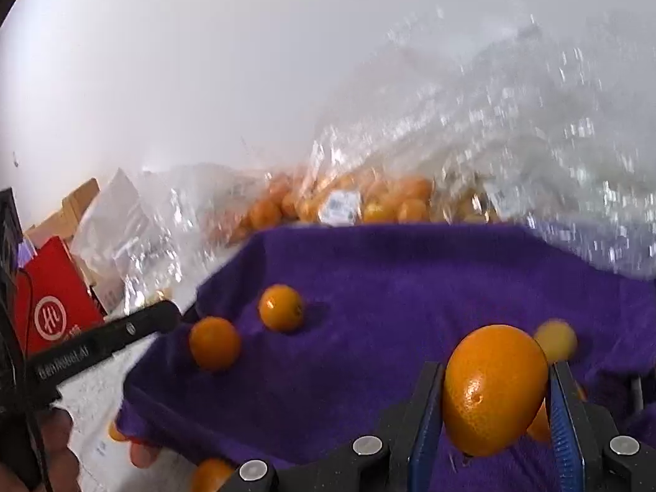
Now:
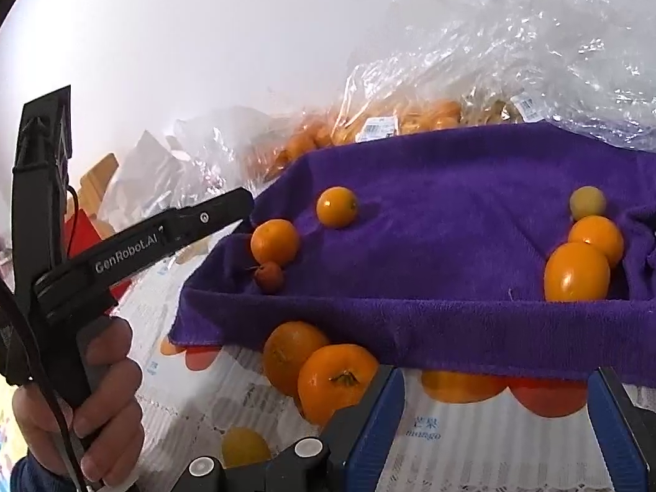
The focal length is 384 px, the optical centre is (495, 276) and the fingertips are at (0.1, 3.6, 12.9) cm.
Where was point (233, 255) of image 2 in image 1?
[175, 346]
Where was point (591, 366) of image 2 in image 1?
out of view
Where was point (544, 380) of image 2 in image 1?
out of view
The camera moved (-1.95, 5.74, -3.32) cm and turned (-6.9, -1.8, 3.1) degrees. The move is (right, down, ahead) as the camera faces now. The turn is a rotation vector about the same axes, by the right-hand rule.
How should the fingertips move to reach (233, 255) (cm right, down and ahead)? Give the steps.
Same point in image 1: (175, 346)
Lens distortion: too large to triangulate
Depth ≈ 25.5 cm
Right of the camera ≈ -21.1 cm
Down from the camera ≈ -1.7 cm
From the fingertips = (right, down, depth) − fingertips = (-21.1, -1.7, 25.5) − (0.1, 3.6, 12.9) = (-21.2, -5.3, 12.6) cm
Would the fingertips close on that exact spot? no
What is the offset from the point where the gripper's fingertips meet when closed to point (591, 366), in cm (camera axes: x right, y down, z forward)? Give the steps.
Same point in image 1: out of view, so can't triangulate
Depth ≈ 16.4 cm
Right of the camera ≈ 4.3 cm
Down from the camera ≈ 4.0 cm
From the fingertips = (right, down, depth) − fingertips = (4.3, 4.0, 16.4) − (0.1, 3.6, 12.9) = (4.2, 0.4, 3.5) cm
Would the fingertips close on that exact spot? no
